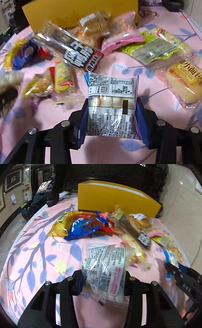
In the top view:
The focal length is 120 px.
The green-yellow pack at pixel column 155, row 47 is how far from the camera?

17.3cm.

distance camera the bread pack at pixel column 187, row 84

The depth is 11.7cm.

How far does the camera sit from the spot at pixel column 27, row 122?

Its depth is about 16.4cm.

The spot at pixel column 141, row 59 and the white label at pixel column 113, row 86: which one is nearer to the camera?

That's the white label at pixel column 113, row 86.

